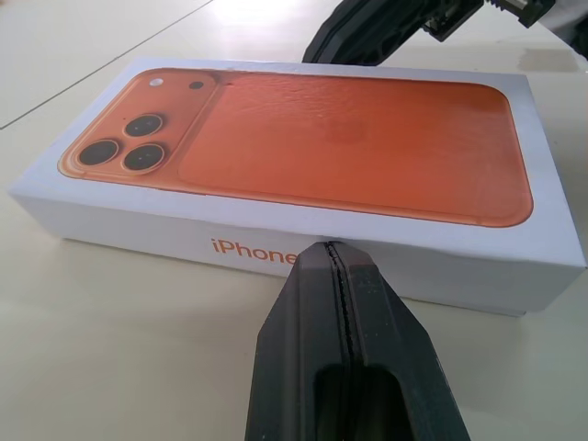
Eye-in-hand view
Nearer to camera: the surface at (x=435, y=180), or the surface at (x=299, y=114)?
the surface at (x=435, y=180)
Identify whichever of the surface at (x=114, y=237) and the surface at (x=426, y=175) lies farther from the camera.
the surface at (x=114, y=237)
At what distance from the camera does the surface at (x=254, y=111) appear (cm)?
13.1 cm
